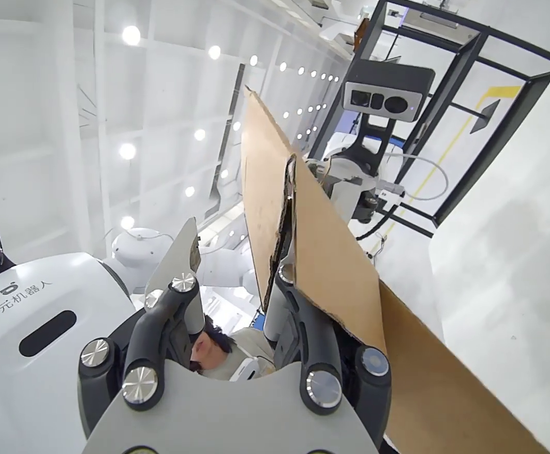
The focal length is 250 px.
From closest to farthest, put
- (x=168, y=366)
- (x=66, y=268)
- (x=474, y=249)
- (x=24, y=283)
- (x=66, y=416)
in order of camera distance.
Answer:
1. (x=168, y=366)
2. (x=66, y=416)
3. (x=24, y=283)
4. (x=66, y=268)
5. (x=474, y=249)

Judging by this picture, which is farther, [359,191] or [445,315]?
[445,315]

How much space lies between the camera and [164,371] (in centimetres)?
6.1

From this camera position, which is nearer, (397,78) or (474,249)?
(397,78)

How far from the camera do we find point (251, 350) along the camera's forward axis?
1.023 m

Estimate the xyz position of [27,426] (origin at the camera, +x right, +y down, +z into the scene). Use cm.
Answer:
(-26.1, 21.6, 21.9)

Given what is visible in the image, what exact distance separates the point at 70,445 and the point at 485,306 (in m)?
0.493

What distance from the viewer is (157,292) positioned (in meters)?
0.084

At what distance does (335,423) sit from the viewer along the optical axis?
0.188 ft

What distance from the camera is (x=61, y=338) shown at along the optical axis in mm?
275

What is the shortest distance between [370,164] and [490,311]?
21.6 cm

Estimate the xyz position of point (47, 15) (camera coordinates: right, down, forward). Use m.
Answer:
(-1.844, -1.733, 1.567)

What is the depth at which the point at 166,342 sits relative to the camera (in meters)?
0.069

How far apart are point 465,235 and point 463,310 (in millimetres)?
136

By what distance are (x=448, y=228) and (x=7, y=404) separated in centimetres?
67.7

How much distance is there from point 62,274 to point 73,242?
3052 millimetres

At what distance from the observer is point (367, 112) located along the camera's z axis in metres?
0.220

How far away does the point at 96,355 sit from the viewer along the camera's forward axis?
64mm

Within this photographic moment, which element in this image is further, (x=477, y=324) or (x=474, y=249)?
(x=474, y=249)

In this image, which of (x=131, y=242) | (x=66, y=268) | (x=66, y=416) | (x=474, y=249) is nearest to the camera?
(x=66, y=416)

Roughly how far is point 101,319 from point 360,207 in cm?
36.1

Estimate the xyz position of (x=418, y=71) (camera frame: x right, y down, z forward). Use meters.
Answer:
(0.111, -0.121, 0.193)

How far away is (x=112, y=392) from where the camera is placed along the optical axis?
5.9 cm
